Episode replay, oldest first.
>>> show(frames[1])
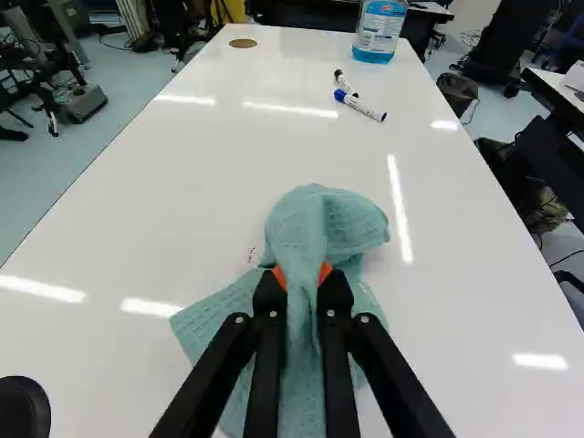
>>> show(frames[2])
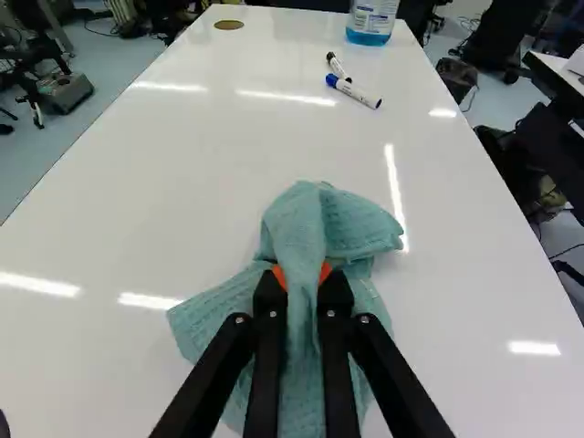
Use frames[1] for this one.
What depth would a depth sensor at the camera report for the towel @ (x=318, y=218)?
I'd estimate 16.6 centimeters.
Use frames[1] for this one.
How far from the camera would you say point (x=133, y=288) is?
Approximately 20.8 centimeters.
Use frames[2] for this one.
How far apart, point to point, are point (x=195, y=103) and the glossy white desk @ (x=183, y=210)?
22.0 centimeters or so.
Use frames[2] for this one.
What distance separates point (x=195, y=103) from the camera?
Roughly 35.5 centimeters from the viewpoint.
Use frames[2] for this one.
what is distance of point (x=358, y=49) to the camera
Point (x=358, y=49) sits about 51.8 centimeters away.
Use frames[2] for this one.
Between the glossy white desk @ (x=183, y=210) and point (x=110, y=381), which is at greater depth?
It would be the glossy white desk @ (x=183, y=210).
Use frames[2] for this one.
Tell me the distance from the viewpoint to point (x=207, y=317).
Roughly 15.7 centimeters.
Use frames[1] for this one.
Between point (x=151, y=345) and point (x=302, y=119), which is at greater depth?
It would be point (x=302, y=119).
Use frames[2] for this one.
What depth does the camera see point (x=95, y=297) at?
18.7 centimeters from the camera.
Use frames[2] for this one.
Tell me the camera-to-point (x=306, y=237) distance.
Looks like 15.8 centimeters.
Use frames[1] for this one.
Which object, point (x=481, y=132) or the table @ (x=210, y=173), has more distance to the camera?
It's point (x=481, y=132).
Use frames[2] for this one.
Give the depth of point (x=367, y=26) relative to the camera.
50.4 centimeters from the camera.
